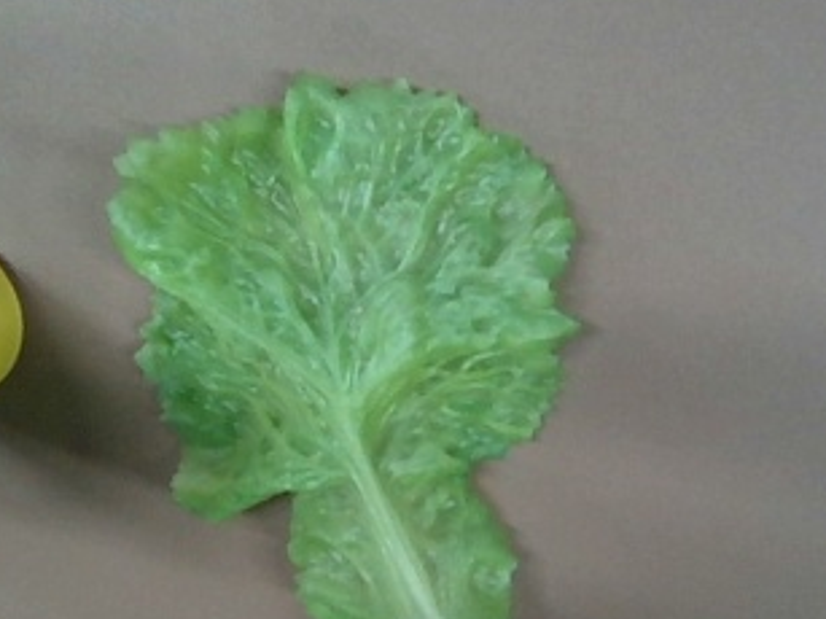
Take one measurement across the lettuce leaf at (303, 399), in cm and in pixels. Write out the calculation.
Physical size ≈ 10.4 cm
Opposite edges: (158, 384), (540, 425)
Size in the image = √((540 - 158)² + (425 - 384)²) = 384 px
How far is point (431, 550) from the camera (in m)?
0.270
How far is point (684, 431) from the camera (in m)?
0.278
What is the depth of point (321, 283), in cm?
25.7
